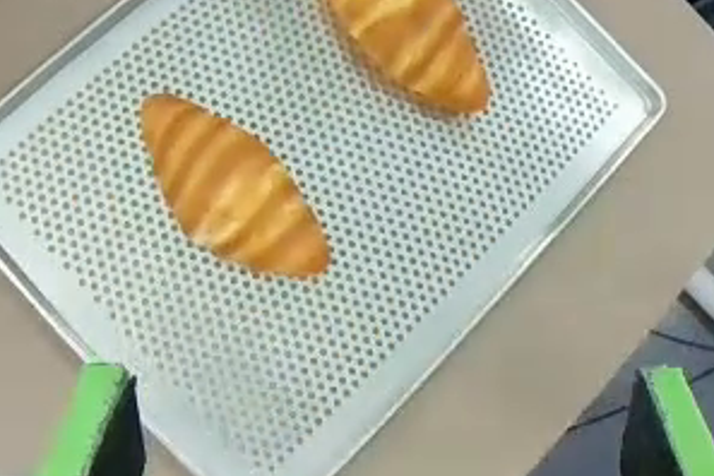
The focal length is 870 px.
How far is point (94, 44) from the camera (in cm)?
54.2
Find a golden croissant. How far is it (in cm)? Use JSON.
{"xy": [231, 195], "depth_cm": 49.0}
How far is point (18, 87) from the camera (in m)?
0.513
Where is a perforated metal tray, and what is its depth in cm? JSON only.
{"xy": [270, 376], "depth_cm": 51.4}
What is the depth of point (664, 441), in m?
0.113
